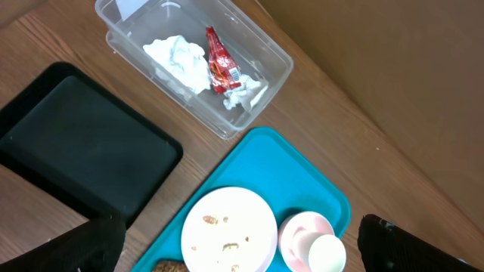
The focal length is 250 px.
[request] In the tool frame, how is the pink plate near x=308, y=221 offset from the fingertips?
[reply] The fingertips will meet the pink plate near x=308, y=221 after a gripper-frame move of 130 millimeters to the right, 296 millimeters down and 295 millimeters forward.
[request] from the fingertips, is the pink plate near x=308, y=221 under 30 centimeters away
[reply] No
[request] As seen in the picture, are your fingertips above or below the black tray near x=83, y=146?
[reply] In the picture, the fingertips are below the black tray near x=83, y=146.
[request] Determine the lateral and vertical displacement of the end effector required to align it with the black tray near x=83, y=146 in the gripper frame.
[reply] Shift 283 millimeters to the left and 134 millimeters down.
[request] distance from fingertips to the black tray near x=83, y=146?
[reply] I'd put it at 440 millimeters.
